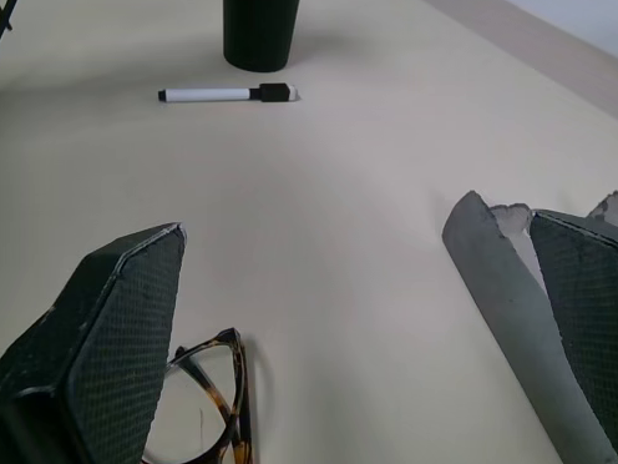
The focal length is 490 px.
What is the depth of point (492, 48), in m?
0.625
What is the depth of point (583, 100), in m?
0.525
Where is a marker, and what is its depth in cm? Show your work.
Position in the image: (269, 92)
Edges: (158, 94), (297, 92)
Size in the image = sqrt((297 - 158)^2 + (94 - 92)^2) = 139 px
True size: about 11.0 cm
Distance from the camera = focal length * true size / size in the image = 490 * 11.0 / 139 = 38.8 cm
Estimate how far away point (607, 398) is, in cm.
7.5
